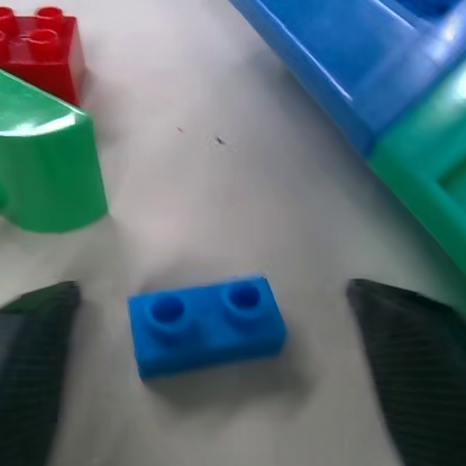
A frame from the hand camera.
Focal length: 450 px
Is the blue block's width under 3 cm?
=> Yes
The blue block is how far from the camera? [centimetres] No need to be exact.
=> Approx. 9 cm
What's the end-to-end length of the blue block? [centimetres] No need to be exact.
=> Approx. 3 cm
